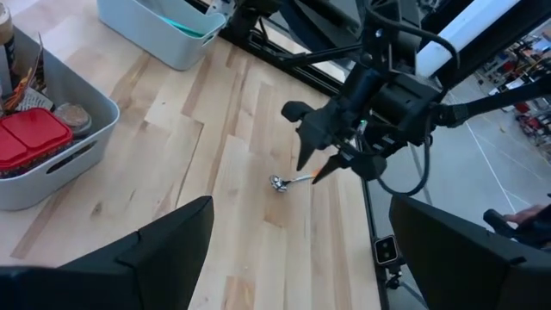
For alignment with the red-lidded container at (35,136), is a left correction of the hand required? Return a boolean.
True

How far forward must the end effector still travel before its fingertips draw level with the red-lidded container? Answer in cm.
14.7 centimetres.

